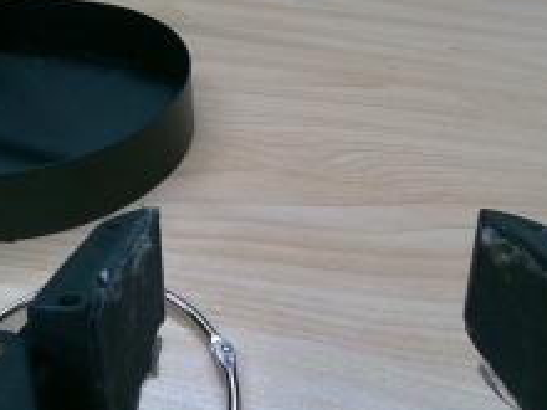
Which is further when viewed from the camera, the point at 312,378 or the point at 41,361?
the point at 312,378

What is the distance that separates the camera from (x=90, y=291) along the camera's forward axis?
7.1 centimetres

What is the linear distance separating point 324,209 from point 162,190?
2.64 inches

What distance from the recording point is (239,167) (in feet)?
0.78

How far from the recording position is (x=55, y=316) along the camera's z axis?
0.07m

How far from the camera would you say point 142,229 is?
0.09 meters

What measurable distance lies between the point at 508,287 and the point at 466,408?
0.268ft

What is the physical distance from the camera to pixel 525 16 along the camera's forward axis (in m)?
0.39

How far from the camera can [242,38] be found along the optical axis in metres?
0.34

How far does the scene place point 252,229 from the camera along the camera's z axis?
8.17 inches

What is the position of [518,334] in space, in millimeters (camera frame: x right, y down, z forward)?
(38, 20, 84)

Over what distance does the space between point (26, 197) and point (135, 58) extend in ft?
0.44

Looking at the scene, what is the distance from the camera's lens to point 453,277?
19.2 centimetres

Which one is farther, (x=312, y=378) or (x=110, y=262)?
(x=312, y=378)

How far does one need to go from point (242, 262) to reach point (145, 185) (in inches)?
2.13

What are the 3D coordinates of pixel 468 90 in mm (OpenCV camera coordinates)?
(107, -62, 298)

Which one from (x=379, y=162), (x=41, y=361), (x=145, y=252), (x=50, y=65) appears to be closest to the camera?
(x=41, y=361)

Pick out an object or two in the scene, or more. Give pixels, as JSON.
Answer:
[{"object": "ring", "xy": [212, 388]}]
